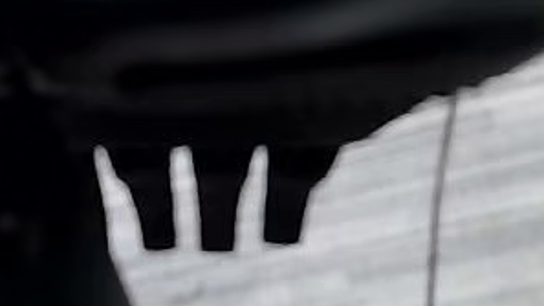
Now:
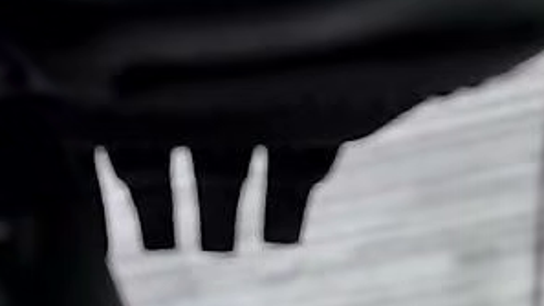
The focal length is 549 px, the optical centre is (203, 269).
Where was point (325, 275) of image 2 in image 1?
[221, 296]
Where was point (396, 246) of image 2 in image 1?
[292, 265]
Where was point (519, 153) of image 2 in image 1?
[412, 168]
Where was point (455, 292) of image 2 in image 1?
out of view
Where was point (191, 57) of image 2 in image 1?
on the gripper
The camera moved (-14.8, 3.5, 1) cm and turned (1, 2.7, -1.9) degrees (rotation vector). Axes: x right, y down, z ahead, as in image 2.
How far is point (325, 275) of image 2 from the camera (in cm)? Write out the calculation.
In image 1: (221, 296)
Lens distortion: small
With the camera's turn undone = (221, 296) rotated by (-1, -2.7, 1.9) degrees = (194, 306)
Parallax in x = 194 - 325 = -131 px
Pixels from centre = 194 - 203 = -9 px
Depth = (focal length * move right - pixels from centre * move ahead) / parallax = (549 * (-14.8) - (-9) * 1) / (-131) = (-8125.2 - (-9)) / (-131) = -8116.2 / (-131) = 62.0 cm
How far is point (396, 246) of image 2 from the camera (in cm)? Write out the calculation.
In image 1: (292, 265)
Lens distortion: small
With the camera's turn undone = (292, 265) rotated by (-1, -2.7, 1.9) degrees = (266, 277)
Parallax in x = 266 - 396 = -130 px
Pixels from centre = 266 - 203 = 63 px
Depth = (focal length * move right - pixels from centre * move ahead) / parallax = (549 * (-14.8) - 63 * 1) / (-130) = (-8125.2 - 63) / (-130) = -8188.2 / (-130) = 63.0 cm
